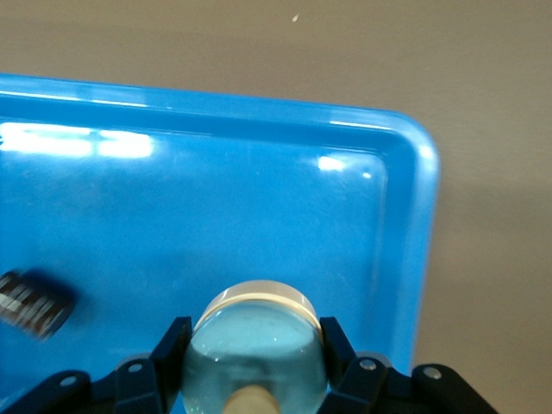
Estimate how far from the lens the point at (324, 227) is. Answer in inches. 9.5
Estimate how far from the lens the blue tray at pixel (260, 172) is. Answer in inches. 9.3
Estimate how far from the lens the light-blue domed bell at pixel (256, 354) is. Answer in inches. 4.7
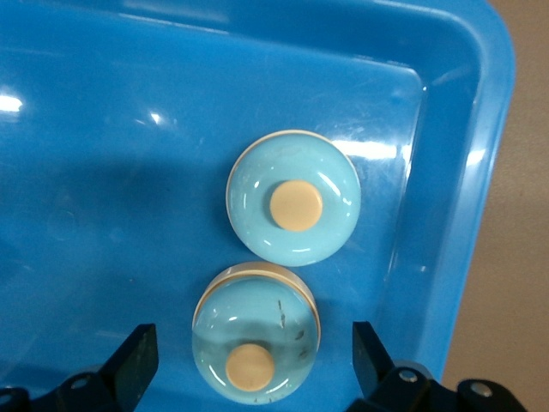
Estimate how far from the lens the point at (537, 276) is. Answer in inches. 6.9
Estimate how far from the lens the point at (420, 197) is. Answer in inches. 6.2
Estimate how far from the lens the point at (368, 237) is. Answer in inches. 6.7
